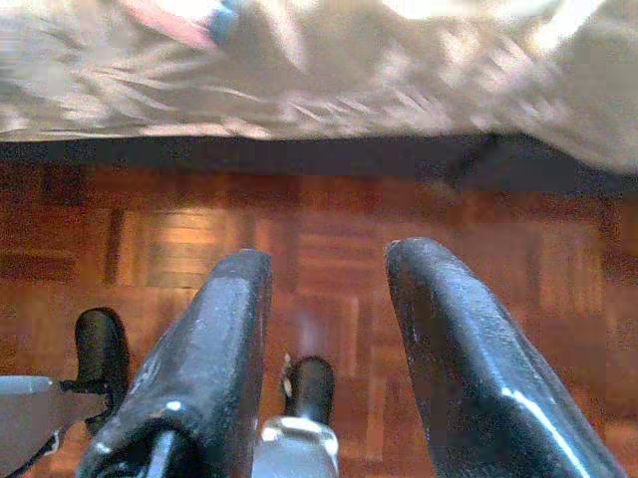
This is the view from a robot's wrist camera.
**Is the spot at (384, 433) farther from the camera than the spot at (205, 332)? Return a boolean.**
true

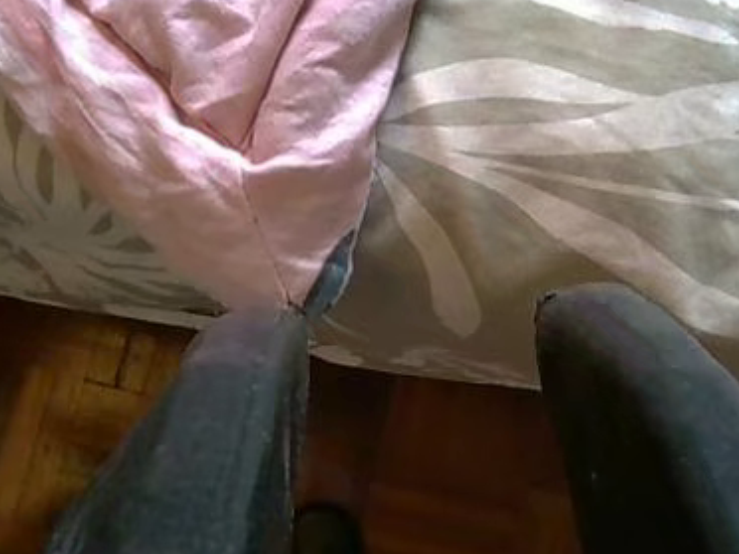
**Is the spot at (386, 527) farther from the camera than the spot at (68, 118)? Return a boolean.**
true

